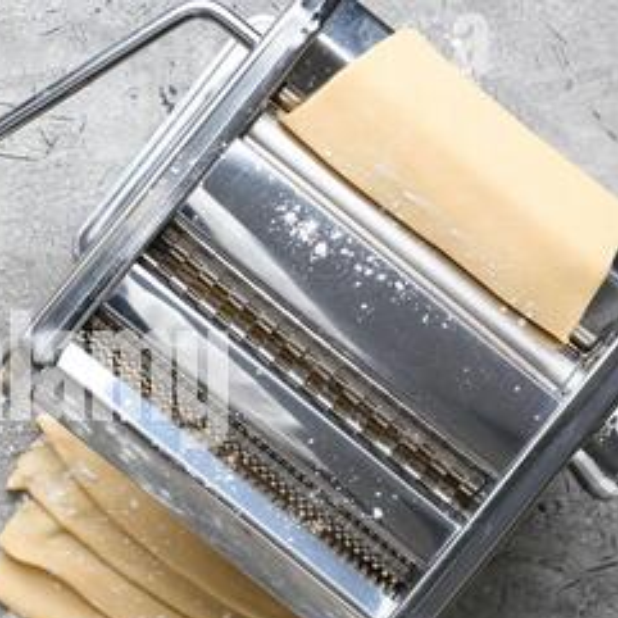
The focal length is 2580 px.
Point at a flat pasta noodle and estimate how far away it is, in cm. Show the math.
Position in the image: (467, 178)
Opposite edges: (334, 78), (601, 283)
Size in pixels = sqrt((601 - 334)^2 + (283 - 78)^2) = 337 px
Real size: about 12.5 cm
Depth = focal length * real size / size in pixels = 2580 * 12.5 / 337 = 95.7 cm
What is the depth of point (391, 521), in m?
0.979
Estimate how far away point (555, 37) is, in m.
1.126
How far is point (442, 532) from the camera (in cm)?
97.6
